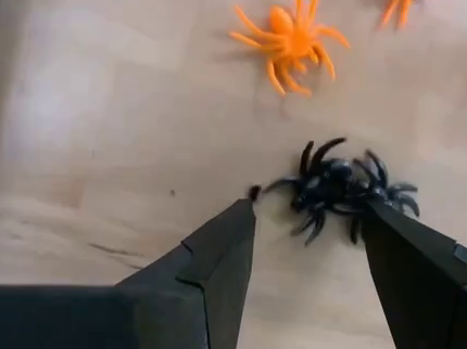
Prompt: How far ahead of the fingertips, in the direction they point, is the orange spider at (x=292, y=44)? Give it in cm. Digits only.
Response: 0.7

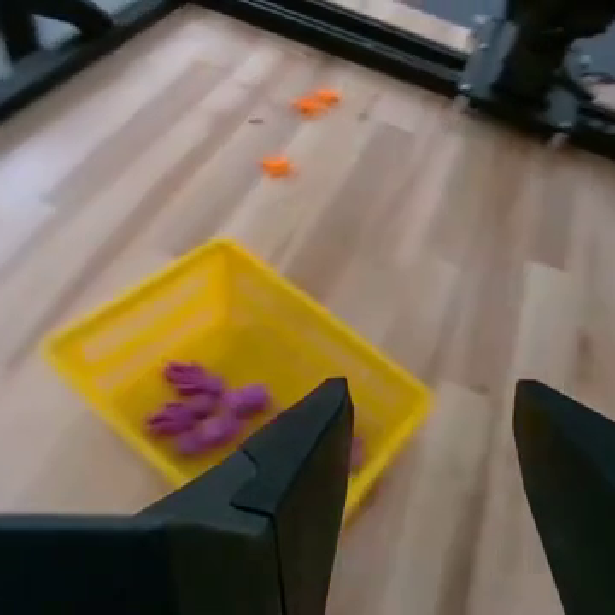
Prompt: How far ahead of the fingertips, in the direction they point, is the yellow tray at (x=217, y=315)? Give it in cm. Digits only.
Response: 21.3

